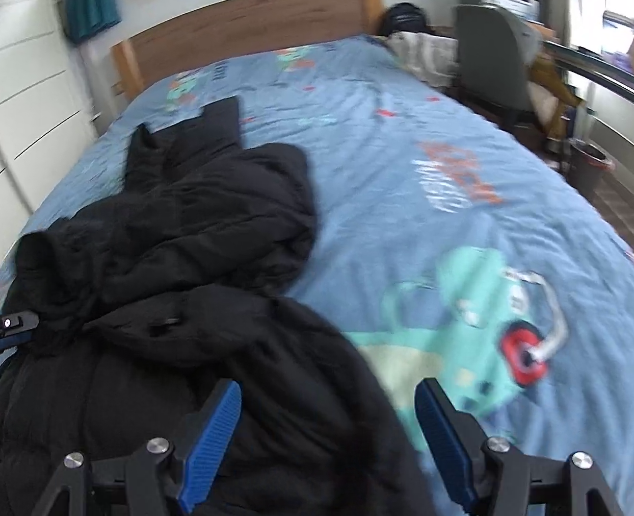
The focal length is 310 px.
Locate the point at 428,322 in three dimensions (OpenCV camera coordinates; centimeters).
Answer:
(9.8, 5.5, 25.8)

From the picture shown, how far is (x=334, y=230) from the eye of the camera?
366 mm

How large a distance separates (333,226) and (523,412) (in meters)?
0.28

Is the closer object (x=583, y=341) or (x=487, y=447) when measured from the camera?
(x=487, y=447)

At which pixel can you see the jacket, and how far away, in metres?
[179, 272], 0.272 metres

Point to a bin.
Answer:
[586, 165]

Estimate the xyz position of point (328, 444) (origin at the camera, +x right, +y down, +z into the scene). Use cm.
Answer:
(0.7, 11.7, 17.3)

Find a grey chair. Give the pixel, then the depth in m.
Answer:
(490,52), 0.901 m

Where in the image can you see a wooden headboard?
(250, 22)

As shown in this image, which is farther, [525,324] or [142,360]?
[525,324]

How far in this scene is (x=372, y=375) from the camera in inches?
7.64

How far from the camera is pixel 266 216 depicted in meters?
0.29

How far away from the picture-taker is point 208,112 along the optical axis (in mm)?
539

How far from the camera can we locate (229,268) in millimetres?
279

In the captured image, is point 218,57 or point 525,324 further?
point 218,57

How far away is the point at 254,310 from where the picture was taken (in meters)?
0.23

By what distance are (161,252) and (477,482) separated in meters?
0.30

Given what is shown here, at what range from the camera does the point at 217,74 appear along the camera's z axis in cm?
127.8

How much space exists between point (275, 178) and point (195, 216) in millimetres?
96

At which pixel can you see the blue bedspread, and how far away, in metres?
[485, 211], 0.360 metres

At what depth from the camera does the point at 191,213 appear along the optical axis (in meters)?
0.31

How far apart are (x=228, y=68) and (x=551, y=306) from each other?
1.59m
